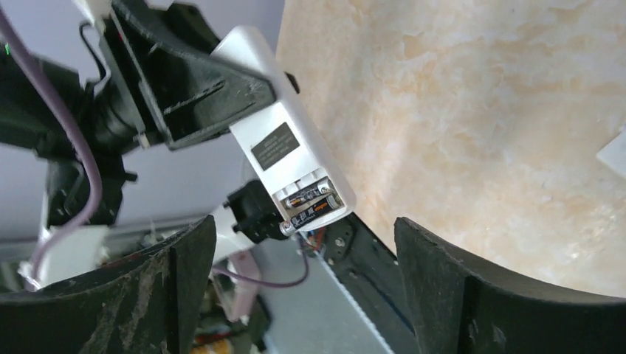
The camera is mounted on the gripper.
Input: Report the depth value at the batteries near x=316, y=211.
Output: 8 inches
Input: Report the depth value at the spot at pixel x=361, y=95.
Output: 18 inches
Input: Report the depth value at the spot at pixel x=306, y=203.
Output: 8 inches
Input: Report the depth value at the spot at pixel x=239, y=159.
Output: 32 inches
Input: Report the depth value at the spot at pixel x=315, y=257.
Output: 23 inches
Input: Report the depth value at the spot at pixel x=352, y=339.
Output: 20 inches
